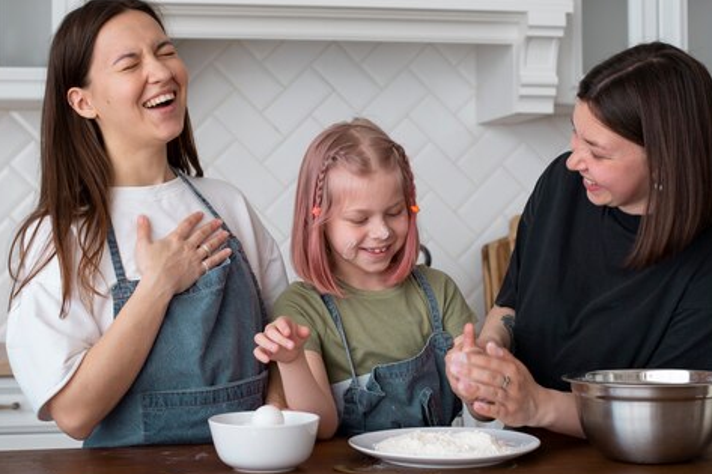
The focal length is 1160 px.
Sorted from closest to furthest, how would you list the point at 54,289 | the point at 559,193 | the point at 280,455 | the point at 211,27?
the point at 280,455 → the point at 54,289 → the point at 559,193 → the point at 211,27

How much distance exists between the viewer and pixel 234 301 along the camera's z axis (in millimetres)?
1808

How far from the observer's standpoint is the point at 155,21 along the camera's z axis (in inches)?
75.6

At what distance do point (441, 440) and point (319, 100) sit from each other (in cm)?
199

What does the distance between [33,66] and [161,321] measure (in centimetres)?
151

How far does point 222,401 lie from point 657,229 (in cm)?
70

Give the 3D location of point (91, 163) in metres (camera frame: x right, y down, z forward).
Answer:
(-0.41, -0.12, 1.83)

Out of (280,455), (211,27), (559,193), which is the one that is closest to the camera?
(280,455)

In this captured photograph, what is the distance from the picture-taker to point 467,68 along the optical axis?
11.3 feet

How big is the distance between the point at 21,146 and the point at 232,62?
2.05 ft

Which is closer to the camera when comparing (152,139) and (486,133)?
(152,139)

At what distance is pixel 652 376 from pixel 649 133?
387 mm

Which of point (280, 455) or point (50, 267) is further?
point (50, 267)

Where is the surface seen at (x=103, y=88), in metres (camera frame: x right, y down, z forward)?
(-0.39, -0.23, 1.82)

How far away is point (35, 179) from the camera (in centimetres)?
323

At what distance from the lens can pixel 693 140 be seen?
175 centimetres

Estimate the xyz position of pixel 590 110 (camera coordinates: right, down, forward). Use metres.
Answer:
(0.37, -0.20, 1.80)

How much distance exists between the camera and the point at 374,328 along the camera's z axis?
1.91 m

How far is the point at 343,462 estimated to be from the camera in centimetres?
149

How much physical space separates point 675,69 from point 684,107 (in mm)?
61

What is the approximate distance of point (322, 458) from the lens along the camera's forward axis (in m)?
1.53

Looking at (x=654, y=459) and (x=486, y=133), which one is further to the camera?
(x=486, y=133)

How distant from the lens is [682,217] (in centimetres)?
174
